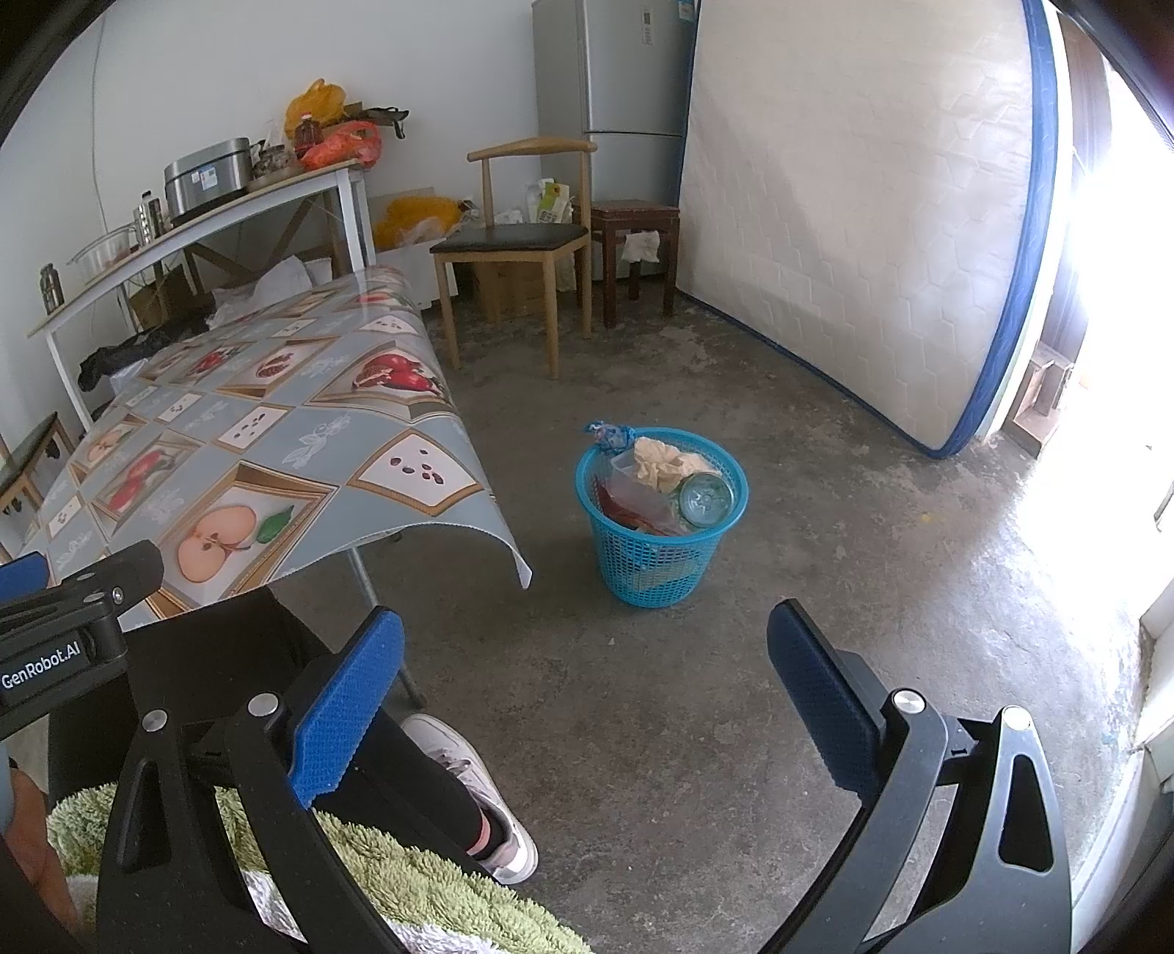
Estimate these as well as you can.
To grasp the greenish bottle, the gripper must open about 7.7 centimeters.
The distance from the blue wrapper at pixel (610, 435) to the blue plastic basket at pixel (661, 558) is 20.6 centimeters.
